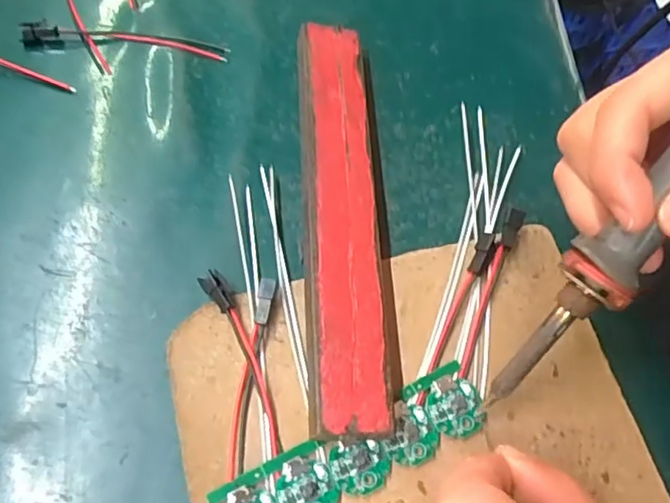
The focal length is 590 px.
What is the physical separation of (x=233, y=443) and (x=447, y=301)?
10.4 cm

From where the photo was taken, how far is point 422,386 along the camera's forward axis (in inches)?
9.17

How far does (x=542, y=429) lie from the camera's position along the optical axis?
23.2cm

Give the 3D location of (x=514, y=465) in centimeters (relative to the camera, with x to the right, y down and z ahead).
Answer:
(6.0, 7.1, 19.5)

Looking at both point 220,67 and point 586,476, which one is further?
point 220,67

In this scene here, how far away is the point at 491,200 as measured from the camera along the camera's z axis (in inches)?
10.80

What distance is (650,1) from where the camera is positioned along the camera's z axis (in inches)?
33.13

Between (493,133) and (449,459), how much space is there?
15.8 cm

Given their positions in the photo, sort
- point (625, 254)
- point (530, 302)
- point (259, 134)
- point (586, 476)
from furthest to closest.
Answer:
point (259, 134)
point (530, 302)
point (586, 476)
point (625, 254)

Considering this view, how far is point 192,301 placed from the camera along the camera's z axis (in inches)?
9.77

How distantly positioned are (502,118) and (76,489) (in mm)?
249

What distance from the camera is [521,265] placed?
261mm

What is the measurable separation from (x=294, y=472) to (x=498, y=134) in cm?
18.6

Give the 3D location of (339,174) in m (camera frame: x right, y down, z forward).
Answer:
(0.002, -0.033, 0.252)

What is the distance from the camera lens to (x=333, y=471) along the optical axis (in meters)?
0.218

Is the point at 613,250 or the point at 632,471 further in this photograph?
the point at 632,471

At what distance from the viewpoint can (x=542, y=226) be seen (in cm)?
27.0

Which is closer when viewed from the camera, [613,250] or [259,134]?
[613,250]

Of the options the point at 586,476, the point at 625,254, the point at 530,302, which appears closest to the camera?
the point at 625,254

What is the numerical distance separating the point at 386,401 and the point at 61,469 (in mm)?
122

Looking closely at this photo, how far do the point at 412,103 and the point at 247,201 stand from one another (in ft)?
0.328

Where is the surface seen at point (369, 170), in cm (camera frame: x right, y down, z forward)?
(1.5, -3.5, 25.6)

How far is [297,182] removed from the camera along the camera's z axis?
10.89 inches
